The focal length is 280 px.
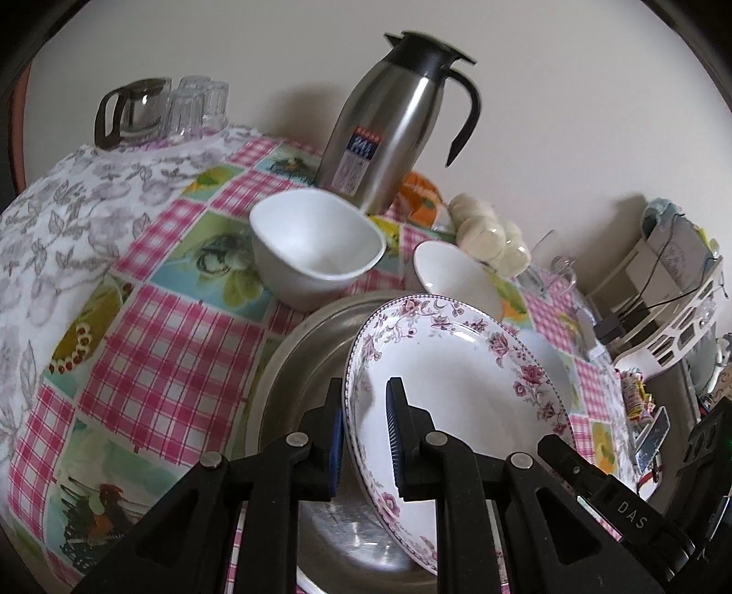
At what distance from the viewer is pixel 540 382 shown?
0.606 ft

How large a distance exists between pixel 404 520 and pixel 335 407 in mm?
65

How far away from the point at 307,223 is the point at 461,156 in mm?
398

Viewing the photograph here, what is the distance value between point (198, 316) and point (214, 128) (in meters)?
0.39

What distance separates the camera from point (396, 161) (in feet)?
1.07

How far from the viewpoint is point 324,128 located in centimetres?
45.6

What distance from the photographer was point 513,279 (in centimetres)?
46.4

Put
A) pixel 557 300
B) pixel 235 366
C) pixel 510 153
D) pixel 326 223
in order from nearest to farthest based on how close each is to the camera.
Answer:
pixel 235 366 < pixel 326 223 < pixel 510 153 < pixel 557 300

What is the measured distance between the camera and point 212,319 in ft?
0.66

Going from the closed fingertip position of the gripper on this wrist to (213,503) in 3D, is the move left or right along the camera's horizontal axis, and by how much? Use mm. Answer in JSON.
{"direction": "left", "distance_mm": 36}

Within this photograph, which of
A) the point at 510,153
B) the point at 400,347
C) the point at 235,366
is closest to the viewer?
the point at 400,347

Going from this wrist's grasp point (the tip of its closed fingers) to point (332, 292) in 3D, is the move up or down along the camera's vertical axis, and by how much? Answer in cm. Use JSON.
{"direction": "up", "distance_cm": 5.2}

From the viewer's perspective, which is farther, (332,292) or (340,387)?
(332,292)

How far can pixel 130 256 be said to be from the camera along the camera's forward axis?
19.5 cm

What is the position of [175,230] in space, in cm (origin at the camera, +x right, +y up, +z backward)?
(-19.6, 8.7, -23.3)

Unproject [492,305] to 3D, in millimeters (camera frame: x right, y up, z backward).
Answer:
(135, 9, -278)

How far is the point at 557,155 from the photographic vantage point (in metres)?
0.43

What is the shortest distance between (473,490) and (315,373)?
11.3 cm

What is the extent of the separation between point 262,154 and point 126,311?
339 millimetres

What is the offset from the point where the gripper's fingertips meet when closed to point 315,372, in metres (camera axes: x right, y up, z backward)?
(-0.027, 0.002, -0.025)

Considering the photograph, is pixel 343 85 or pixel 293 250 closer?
pixel 293 250

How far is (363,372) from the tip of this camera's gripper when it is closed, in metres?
0.008

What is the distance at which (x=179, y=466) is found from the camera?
131mm

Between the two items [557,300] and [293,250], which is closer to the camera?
[293,250]

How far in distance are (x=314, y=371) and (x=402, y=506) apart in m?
0.09

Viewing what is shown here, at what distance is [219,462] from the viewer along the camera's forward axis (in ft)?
0.21

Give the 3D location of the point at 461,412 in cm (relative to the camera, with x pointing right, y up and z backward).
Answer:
(6.5, -6.6, -17.2)
